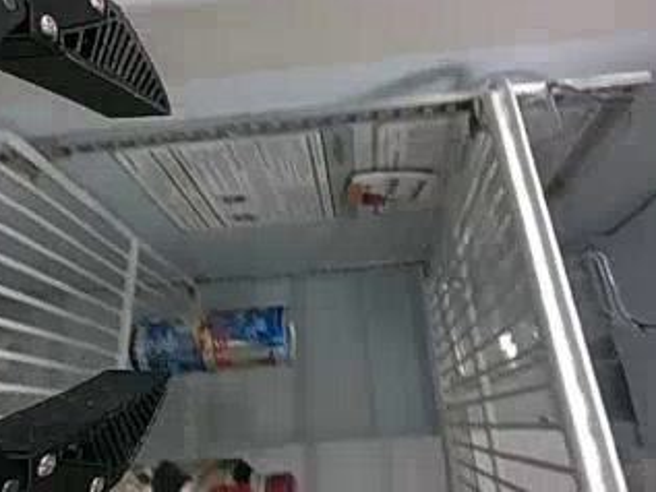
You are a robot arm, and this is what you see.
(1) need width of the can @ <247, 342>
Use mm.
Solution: 47 mm.
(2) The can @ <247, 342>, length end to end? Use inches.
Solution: 2.9 in.
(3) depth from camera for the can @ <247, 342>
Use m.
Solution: 0.362 m.
